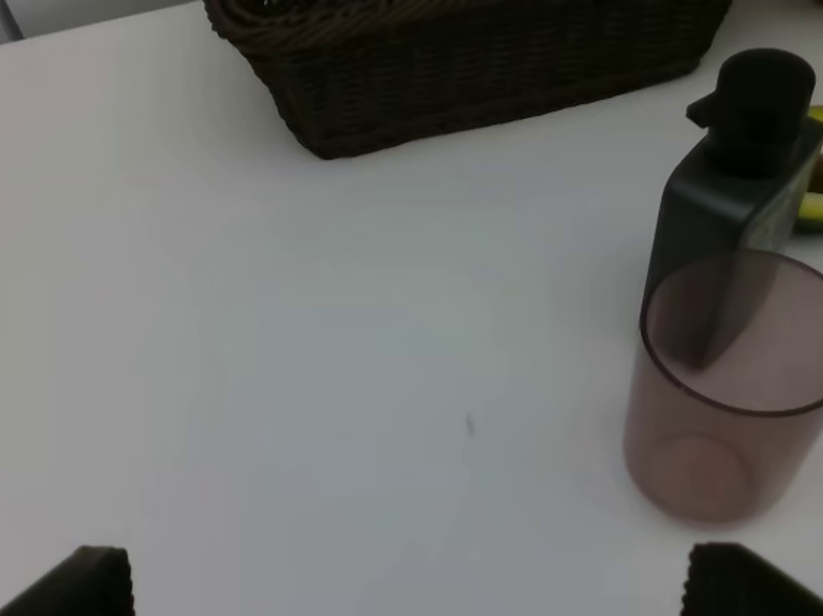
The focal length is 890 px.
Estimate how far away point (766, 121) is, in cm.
32.3
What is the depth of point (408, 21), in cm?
43.8
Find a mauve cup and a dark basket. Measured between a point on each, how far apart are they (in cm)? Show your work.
Mauve cup: at (738, 374), depth ≈ 36.2 cm
Dark basket: at (364, 77), depth ≈ 46.3 cm
Gap in the image plane ≈ 21.4 cm
Depth gap = 46.3 − 36.2 = 10.1 cm
Straight-line distance = √(gap in the image plane² + depth gap²) = √(21.4² + 10.1²) = 23.7 cm
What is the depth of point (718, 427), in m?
0.29
